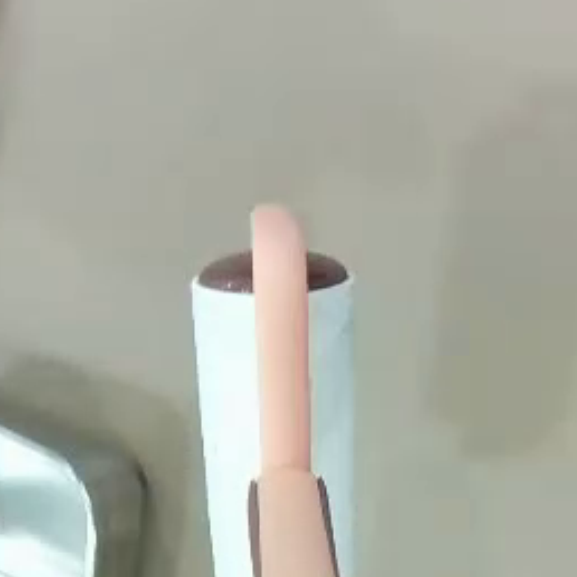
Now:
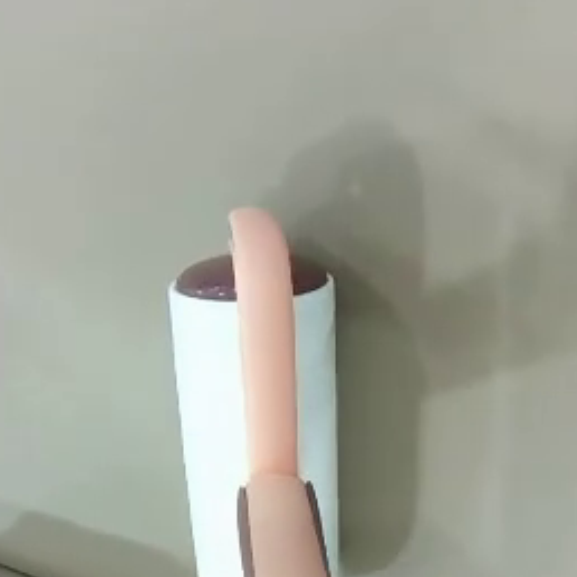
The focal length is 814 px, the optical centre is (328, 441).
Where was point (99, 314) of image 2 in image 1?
[172, 186]
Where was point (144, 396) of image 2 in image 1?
[189, 256]
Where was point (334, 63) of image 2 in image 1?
[415, 45]
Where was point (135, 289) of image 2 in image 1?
[212, 171]
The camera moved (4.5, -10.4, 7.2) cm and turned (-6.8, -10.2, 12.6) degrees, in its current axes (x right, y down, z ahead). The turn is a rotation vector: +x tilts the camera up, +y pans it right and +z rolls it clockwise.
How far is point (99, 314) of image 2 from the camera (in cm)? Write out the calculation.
In image 1: (172, 186)
Lens distortion: too large to triangulate
Depth ~ 28.6 cm
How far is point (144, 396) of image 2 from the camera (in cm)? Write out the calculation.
In image 1: (189, 256)
Lens distortion: small
Without the rotation = (189, 256) rotated by (6.8, 10.2, -12.6) degrees = (284, 176)
Disparity in y = 176 - 396 = -220 px
Pixels from centre = 176 - 441 = -265 px
Depth = (focal length * move down - pixels from centre * move ahead) / disparity = (814 * (-10.4) - (-265) * 7.2) / (-220) = (-8465.6 - (-1908)) / (-220) = -6557.6 / (-220) = 29.8 cm
